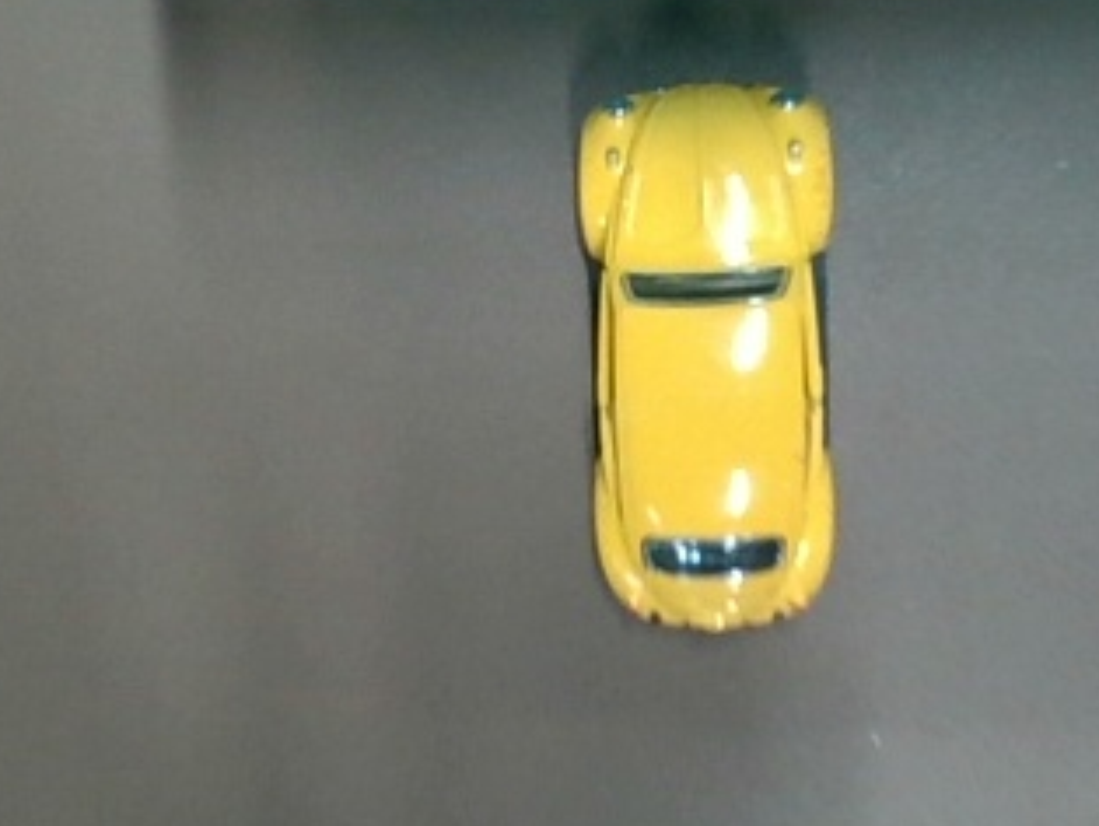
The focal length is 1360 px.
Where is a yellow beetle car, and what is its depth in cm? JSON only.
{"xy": [708, 183], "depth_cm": 24.5}
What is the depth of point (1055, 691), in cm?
28.2
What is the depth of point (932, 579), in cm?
28.0
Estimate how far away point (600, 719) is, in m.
0.292
